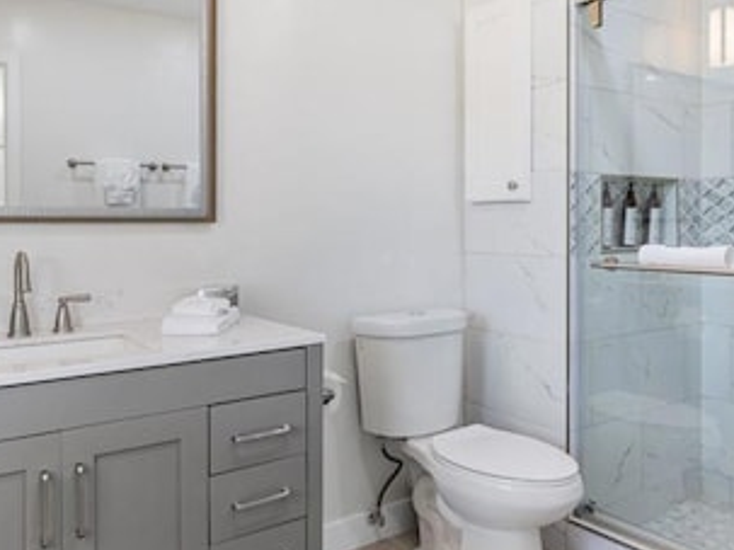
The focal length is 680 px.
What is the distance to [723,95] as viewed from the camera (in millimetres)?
2510

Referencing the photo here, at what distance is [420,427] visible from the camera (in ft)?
7.63

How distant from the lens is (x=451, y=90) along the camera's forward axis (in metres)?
2.64

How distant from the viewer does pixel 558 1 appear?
91.3 inches

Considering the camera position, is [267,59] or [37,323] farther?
[267,59]

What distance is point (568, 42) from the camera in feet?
7.60

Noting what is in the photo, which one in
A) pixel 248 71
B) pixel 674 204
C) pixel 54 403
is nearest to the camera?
pixel 54 403

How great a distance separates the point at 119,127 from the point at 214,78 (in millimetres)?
327

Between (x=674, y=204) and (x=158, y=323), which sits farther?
(x=674, y=204)

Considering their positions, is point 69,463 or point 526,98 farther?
point 526,98

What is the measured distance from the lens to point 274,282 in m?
2.23

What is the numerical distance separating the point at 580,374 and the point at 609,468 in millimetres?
353

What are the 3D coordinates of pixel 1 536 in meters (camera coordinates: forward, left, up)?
(1.28, 0.69, -0.49)

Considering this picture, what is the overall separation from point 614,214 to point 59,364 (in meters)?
1.90

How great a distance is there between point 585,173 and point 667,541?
4.06 feet

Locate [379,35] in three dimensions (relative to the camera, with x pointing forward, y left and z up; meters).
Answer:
(2.43, -0.04, 0.88)

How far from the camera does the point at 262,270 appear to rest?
2.21 metres

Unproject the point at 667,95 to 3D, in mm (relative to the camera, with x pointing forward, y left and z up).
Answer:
(2516, -1116, 672)

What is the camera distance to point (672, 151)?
2555 millimetres

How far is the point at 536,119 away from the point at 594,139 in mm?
215

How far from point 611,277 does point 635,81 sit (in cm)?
72

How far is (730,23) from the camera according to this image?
230 centimetres

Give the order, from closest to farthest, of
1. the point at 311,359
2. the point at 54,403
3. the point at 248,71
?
the point at 54,403 < the point at 311,359 < the point at 248,71
